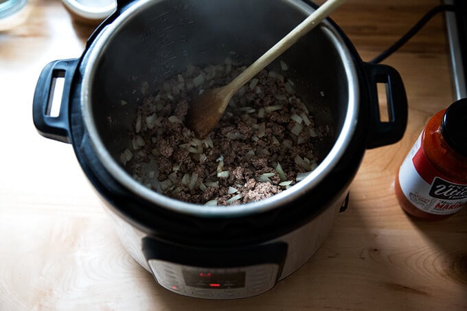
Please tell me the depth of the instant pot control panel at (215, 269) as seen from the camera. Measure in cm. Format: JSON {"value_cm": 60.9}
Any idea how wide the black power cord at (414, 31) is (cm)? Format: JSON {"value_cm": 0.9}
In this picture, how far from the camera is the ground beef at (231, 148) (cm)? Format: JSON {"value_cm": 77.7}
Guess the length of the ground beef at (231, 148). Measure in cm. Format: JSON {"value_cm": 22.0}
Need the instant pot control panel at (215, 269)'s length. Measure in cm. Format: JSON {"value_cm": 11.3}
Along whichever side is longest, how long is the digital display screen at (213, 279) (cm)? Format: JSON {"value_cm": 5.5}
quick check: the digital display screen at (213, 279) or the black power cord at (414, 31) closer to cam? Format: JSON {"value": "digital display screen"}
